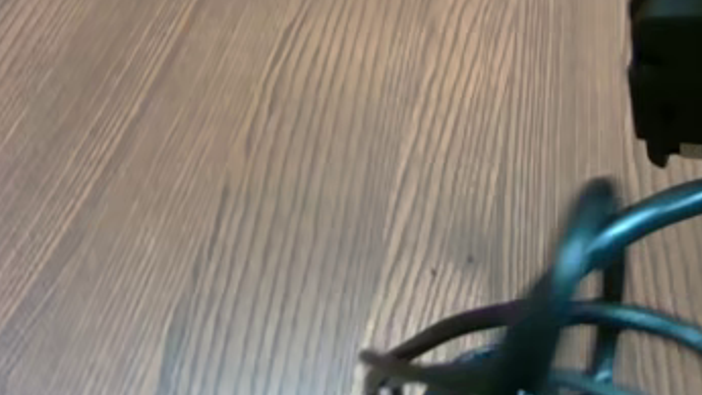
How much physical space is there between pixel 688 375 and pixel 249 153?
1.099 ft

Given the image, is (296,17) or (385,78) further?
(296,17)

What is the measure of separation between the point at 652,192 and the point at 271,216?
27.0cm

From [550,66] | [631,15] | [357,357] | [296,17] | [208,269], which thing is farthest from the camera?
[296,17]

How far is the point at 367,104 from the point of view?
0.52 meters

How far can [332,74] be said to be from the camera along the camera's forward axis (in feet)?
1.77

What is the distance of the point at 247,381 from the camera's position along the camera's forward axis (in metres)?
0.40

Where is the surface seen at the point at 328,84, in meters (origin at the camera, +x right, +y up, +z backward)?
(-0.016, 0.089, -0.534)

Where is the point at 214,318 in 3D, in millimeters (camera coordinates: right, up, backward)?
(-83, -75, -429)

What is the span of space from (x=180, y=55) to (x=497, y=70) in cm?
25.9

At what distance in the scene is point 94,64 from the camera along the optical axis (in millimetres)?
567

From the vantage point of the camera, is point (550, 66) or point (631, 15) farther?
point (550, 66)

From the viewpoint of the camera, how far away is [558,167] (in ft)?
1.54

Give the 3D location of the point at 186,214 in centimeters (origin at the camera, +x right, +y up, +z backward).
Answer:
(-11.0, -1.2, -47.5)

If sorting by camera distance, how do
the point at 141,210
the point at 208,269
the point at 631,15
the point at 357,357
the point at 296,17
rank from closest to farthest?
the point at 631,15 < the point at 357,357 < the point at 208,269 < the point at 141,210 < the point at 296,17

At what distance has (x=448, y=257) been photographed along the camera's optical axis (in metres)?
0.44

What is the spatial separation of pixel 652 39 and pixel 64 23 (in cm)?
55.6

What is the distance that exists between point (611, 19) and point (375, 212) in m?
0.28

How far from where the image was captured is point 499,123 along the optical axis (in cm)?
49.7

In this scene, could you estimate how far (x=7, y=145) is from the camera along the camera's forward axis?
52.6cm

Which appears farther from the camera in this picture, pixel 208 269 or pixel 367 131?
pixel 367 131

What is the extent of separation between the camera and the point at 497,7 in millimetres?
571

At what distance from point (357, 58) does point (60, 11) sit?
0.861 ft
